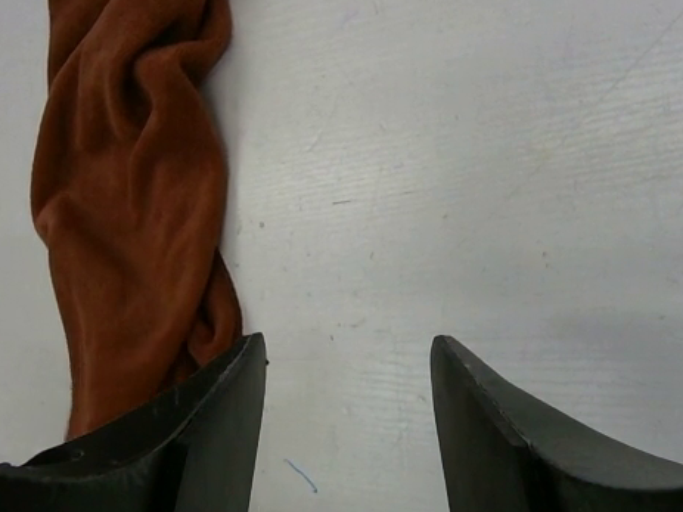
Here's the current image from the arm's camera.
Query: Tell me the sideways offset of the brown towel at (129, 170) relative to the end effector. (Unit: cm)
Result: Left by 12.4 centimetres
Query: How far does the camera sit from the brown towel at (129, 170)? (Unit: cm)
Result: Approx. 32.2 centimetres
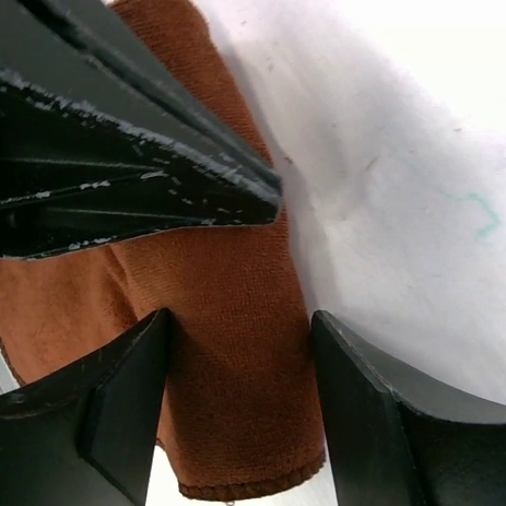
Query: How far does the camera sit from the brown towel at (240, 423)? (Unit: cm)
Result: Approx. 13.5 centimetres
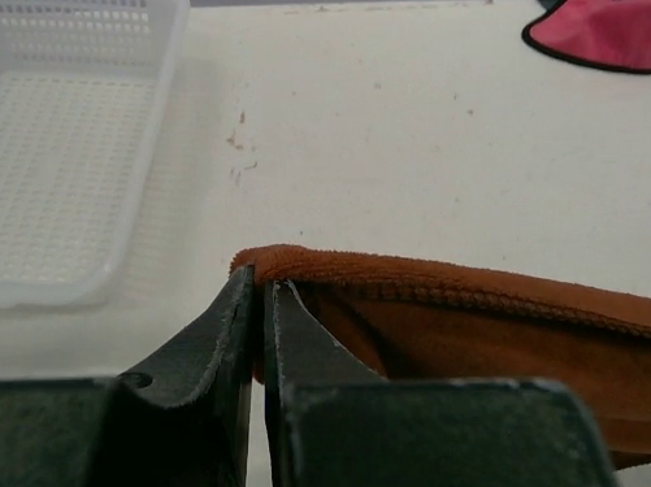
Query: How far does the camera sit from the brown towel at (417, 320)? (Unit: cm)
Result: Approx. 14.9 centimetres
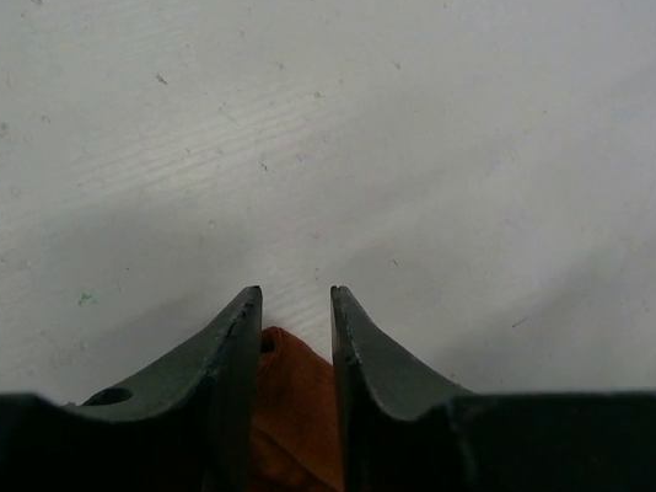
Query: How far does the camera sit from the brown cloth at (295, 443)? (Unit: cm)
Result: Approx. 19.5 centimetres
